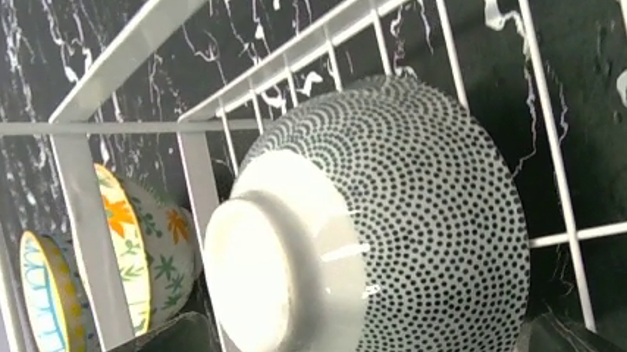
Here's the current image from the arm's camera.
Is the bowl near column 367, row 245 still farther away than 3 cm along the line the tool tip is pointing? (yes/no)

No

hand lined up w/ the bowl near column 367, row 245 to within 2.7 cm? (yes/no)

Yes

